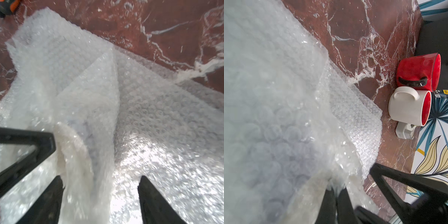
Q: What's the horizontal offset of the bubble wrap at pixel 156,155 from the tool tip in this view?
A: Right 7.6 cm
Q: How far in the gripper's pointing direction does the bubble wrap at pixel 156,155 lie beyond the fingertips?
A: 6.4 cm
